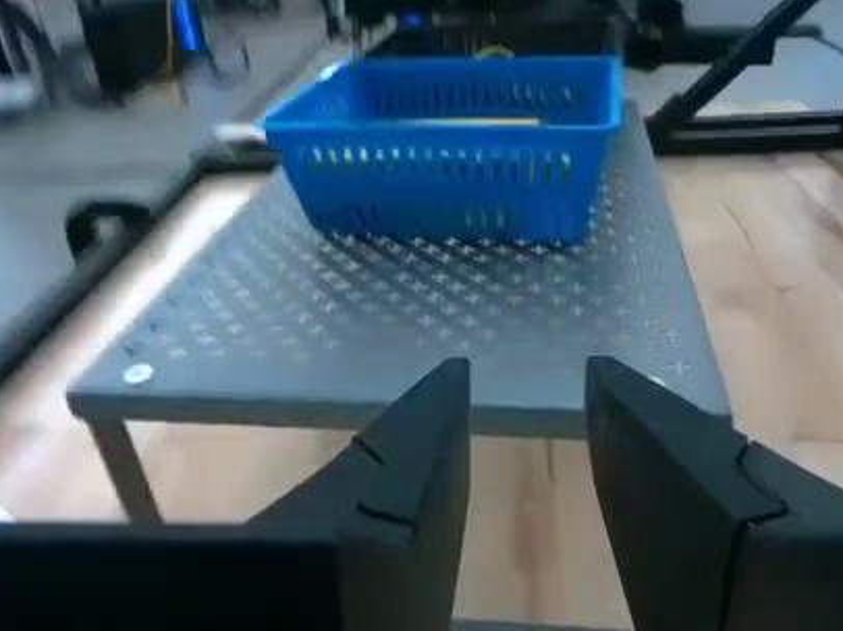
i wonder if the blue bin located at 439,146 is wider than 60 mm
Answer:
Yes.
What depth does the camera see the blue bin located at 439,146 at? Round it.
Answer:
0.27 m.
